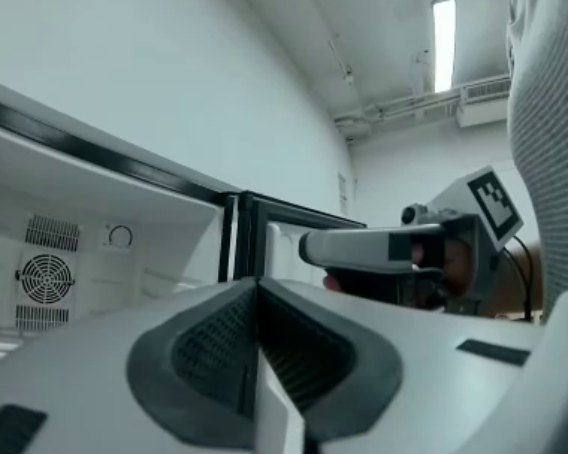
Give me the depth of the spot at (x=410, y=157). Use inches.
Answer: Maybe 126.2 in.
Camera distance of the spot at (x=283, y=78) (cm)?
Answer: Depth: 177.6 cm.
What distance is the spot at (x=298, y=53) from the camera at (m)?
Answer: It's 1.918 m away.
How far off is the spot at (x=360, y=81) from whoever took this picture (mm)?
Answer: 2519 mm, roughly.
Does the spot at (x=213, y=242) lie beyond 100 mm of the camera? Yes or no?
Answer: yes
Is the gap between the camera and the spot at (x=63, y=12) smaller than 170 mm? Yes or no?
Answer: no
